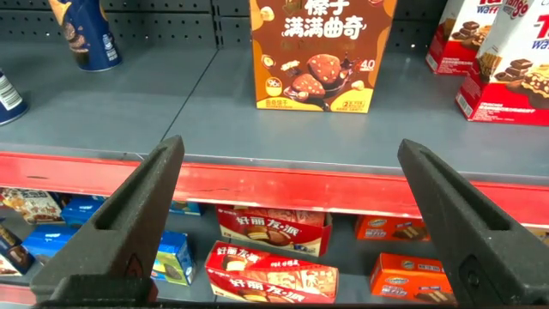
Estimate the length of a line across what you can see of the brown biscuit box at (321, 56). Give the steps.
Actual span ≈ 13.3 cm
Opposite edges: (253, 56), (382, 56)
Span in the image = 382 − 253 = 129 px
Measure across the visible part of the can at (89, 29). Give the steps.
Actual span ≈ 5.9 cm
Opposite edges: (67, 39), (107, 22)
Span in the image = √((107 − 67)² + (39 − 22)²) = 43 px
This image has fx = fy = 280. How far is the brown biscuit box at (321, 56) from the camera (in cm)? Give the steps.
Distance from the camera = focal length × actual span ÷ span in the image = 280 × 13.3 ÷ 129 = 28.9 cm
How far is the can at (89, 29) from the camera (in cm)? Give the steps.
Distance from the camera = focal length × actual span ÷ span in the image = 280 × 5.9 ÷ 43 = 38.4 cm
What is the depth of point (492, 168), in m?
0.271
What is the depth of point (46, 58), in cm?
46.1
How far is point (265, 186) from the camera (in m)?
0.277
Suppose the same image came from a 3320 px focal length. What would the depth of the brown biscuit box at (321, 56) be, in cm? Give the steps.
Distance from the camera = focal length × actual span ÷ span in the image = 3320 × 13.3 ÷ 129 = 342.3 cm
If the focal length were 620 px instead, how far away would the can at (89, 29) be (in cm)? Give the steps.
Distance from the camera = focal length × actual span ÷ span in the image = 620 × 5.9 ÷ 43 = 85.1 cm
